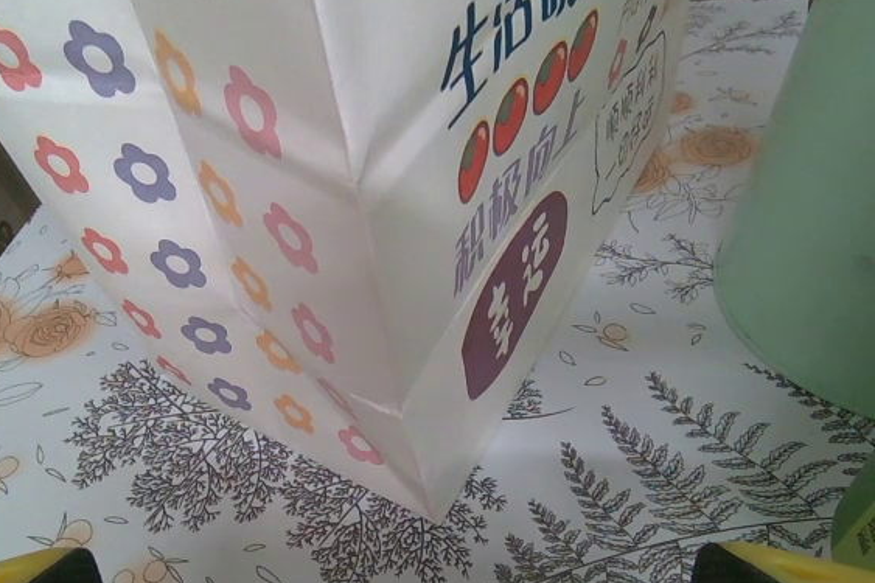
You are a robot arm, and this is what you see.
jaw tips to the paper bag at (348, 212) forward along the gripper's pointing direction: 19 millimeters.
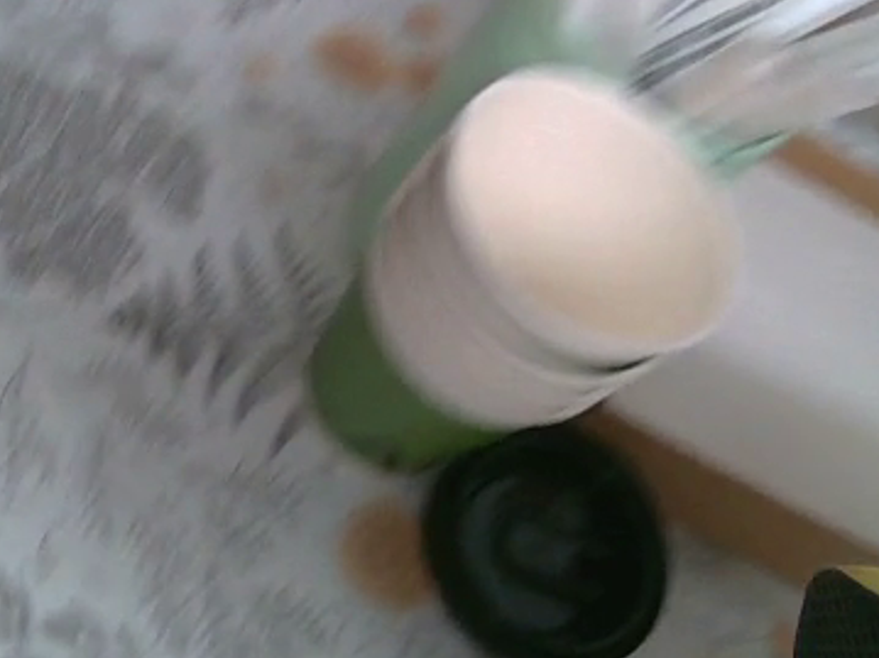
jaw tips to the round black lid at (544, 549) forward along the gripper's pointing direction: 207 millimeters.
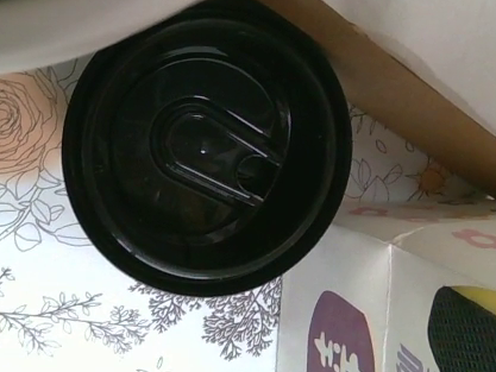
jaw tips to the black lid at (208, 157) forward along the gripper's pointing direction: 68 millimeters.
